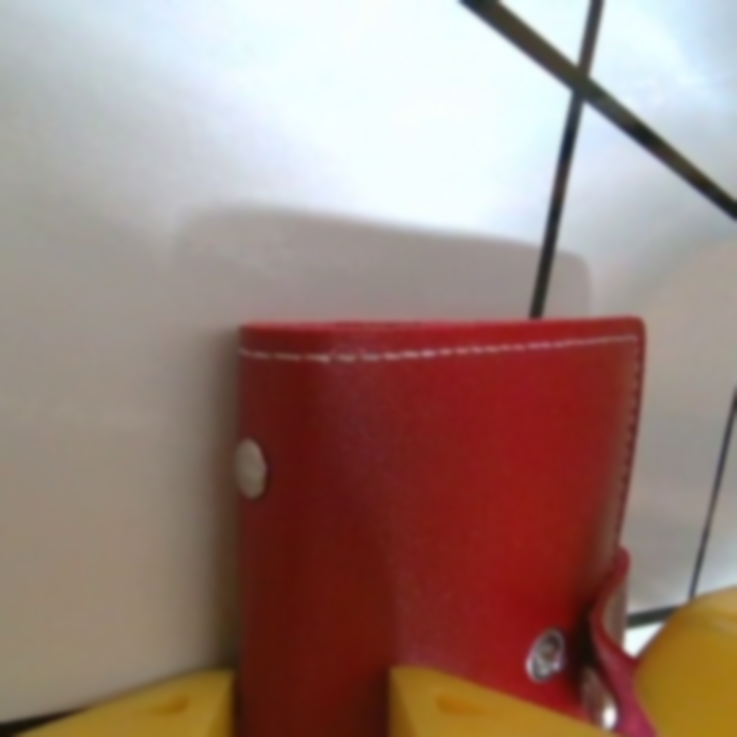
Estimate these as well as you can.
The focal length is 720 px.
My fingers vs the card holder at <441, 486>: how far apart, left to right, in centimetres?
Right by 1.6 cm
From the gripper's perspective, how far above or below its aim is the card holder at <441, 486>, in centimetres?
Up by 2.7 cm
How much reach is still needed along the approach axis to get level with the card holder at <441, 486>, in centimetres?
About 0.9 cm
